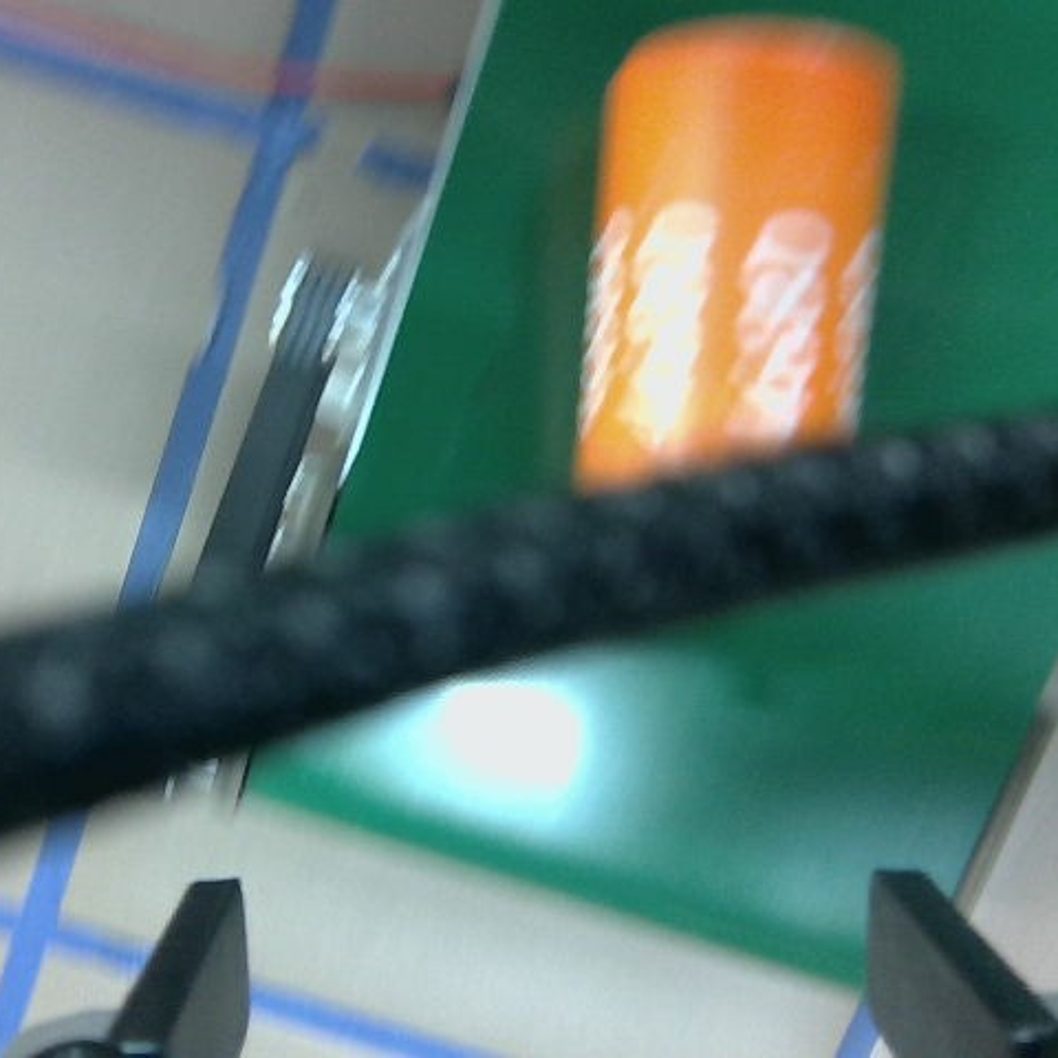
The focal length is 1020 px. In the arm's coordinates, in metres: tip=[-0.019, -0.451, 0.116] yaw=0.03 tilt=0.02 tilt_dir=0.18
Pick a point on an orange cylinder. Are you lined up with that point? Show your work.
Orange cylinder: at (750, 126)
Spot straight below the gripper: (526, 778)
Gap right in the picture ≈ 0.038 m
Gap up in the picture ≈ 0.123 m
Picture right, in the arm's axes = (cos(yaw), sin(yaw)) = (cos(0.03), sin(0.03)) = (1.000, 0.030)
Picture up, in the arm's axes = (-sin(yaw), cos(yaw)) = (-0.030, 1.000)
Move = gap right × picture right + gap up × picture up = 0.038 × (1.000, 0.030) + 0.123 × (-0.030, 1.000) = (0.034, 0.124) m
Target = tip + move = (-0.019, -0.451) + (0.034, 0.124) = (0.015, -0.327) m
Distance to move = √(0.034² + 0.124²) = 0.129 m
Lined up (within 0.02 m)? 0.129 ≥ 0.02, so no
